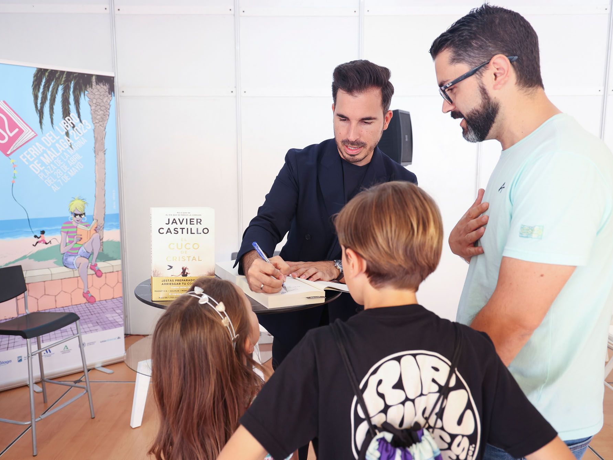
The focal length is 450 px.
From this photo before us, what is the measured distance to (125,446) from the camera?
103 inches

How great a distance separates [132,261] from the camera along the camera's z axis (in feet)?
14.3

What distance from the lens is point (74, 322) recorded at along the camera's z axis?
3346mm

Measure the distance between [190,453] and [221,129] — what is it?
352 cm

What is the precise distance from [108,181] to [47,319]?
122 centimetres

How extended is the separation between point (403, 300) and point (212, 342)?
1.68 feet

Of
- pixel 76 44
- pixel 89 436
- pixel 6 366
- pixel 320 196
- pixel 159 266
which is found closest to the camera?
pixel 159 266

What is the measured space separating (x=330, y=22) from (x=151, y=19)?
1.66 m

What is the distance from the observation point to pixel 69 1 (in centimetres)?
405

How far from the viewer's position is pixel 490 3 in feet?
13.8

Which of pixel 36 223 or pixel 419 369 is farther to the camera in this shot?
pixel 36 223

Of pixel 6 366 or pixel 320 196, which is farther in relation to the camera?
pixel 6 366

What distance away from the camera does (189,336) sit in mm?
1109

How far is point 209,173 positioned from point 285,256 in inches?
101

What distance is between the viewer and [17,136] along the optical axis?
3238mm

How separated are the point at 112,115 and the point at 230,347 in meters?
3.10

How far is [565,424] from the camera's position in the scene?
1005 millimetres

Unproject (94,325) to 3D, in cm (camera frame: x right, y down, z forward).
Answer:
(-173, 78, 364)

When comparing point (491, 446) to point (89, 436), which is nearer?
point (491, 446)

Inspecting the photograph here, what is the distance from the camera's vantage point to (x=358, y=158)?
1.83 m

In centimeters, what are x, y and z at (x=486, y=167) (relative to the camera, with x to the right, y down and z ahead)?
(175, -61, 439)

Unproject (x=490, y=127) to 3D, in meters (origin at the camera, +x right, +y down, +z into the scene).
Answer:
(0.45, -0.25, 1.12)

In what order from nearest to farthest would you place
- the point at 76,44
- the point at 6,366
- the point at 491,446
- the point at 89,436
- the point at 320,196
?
the point at 491,446
the point at 320,196
the point at 89,436
the point at 6,366
the point at 76,44
